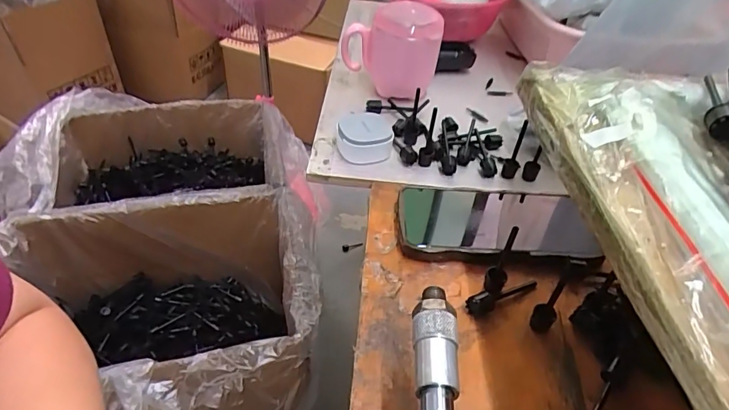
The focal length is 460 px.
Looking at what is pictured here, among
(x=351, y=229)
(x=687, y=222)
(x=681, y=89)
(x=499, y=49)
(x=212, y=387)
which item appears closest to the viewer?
(x=687, y=222)

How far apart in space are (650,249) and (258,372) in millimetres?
497

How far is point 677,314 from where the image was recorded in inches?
6.61

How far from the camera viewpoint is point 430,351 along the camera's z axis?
0.234 metres

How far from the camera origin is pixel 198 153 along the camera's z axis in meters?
1.049

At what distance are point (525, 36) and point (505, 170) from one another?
0.279 meters

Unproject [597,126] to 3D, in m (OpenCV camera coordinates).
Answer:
(0.128, -0.043, 0.254)

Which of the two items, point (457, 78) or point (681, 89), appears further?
point (457, 78)

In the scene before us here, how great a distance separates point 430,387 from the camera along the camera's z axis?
0.724ft

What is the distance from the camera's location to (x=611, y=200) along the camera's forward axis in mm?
216

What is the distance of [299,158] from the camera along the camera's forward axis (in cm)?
112.1

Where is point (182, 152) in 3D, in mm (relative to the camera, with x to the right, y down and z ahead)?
(-417, -121, 1060)

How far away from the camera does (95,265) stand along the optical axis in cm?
81.1

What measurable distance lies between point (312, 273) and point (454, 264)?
1.194 feet

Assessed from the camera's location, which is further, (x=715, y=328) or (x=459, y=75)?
(x=459, y=75)

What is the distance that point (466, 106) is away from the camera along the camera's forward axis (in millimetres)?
561

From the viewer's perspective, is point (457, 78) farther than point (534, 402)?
Yes

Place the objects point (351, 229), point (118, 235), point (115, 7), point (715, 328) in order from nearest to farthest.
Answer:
1. point (715, 328)
2. point (118, 235)
3. point (351, 229)
4. point (115, 7)

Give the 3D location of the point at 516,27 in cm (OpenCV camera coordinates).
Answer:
(21.4, -25.0, 65.2)

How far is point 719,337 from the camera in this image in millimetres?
156

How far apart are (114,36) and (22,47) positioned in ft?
0.976

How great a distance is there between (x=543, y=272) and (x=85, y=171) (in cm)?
104.4

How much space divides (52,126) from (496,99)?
30.43 inches
